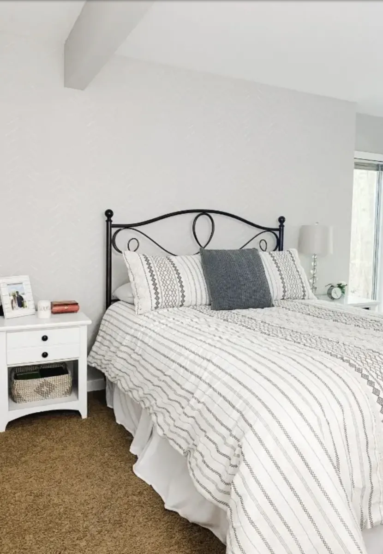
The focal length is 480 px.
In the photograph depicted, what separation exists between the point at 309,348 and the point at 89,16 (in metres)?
1.91

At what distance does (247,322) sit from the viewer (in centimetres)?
254

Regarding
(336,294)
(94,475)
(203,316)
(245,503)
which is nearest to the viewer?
(245,503)

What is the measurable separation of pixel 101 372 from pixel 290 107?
2.57 metres

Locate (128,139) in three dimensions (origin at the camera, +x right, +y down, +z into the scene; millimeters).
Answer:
(-433, -944, 3270)

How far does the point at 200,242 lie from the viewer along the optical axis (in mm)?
3613

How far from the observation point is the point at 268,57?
3.14 meters

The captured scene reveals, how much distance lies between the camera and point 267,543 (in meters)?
1.33

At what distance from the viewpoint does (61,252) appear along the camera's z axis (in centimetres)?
314

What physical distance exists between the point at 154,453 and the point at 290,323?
95 centimetres

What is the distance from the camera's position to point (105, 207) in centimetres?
324

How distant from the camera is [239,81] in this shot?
3.64 meters

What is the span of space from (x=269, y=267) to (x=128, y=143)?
51.3 inches

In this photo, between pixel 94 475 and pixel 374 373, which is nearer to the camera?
pixel 374 373

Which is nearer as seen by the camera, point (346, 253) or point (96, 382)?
point (96, 382)

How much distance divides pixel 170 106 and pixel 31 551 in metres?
2.82

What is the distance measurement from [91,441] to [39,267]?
117 centimetres

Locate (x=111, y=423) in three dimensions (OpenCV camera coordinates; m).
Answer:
(-0.47, 0.87, 2.83)

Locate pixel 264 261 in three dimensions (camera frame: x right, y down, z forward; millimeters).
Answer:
(516, -106, 3375)

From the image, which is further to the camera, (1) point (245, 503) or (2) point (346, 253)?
(2) point (346, 253)

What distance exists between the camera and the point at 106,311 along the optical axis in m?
3.16

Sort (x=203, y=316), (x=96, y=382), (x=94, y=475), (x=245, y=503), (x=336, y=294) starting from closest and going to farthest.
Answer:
(x=245, y=503)
(x=94, y=475)
(x=203, y=316)
(x=96, y=382)
(x=336, y=294)

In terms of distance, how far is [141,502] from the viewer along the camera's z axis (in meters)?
2.00
